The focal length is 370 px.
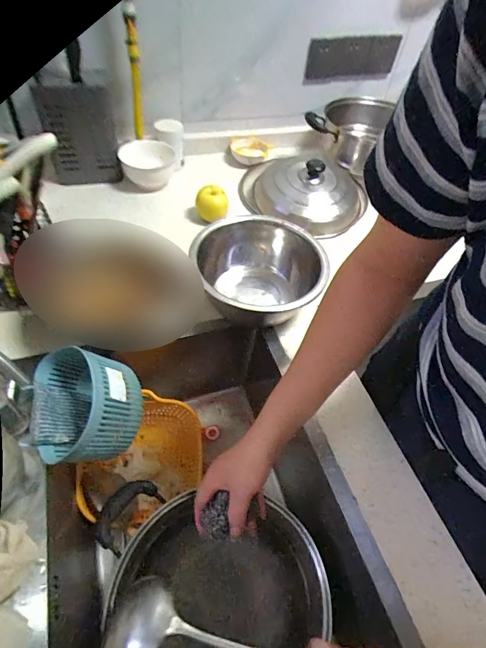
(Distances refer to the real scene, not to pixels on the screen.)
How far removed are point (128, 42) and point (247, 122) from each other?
345 mm

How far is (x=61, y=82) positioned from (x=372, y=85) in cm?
76.6

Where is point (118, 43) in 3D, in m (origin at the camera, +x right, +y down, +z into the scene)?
(-0.232, -0.520, 0.681)

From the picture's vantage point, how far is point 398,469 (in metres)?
0.512

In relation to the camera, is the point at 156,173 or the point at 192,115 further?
the point at 192,115

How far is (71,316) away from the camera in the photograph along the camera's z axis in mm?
629

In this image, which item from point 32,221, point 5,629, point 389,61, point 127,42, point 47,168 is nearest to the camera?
point 5,629

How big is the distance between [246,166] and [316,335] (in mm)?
678

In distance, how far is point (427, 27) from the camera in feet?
2.962

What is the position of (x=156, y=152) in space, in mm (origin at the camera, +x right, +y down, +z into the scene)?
(-209, -413, 885)

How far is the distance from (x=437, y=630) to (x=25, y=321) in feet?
2.302

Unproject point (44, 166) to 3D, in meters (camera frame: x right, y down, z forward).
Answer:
(-0.432, -0.344, 0.800)

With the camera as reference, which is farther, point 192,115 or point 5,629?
point 192,115

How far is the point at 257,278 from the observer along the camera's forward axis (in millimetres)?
720

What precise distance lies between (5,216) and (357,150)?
0.760 m

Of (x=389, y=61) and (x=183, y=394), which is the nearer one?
(x=183, y=394)

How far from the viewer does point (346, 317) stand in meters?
0.426

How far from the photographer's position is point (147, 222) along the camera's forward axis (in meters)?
0.900

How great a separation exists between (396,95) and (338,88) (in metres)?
0.178

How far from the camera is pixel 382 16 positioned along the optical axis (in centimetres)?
94.7

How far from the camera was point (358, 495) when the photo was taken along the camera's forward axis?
488 mm

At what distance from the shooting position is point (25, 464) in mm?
458

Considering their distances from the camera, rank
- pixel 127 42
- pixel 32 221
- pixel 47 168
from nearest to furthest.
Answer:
pixel 32 221 → pixel 127 42 → pixel 47 168
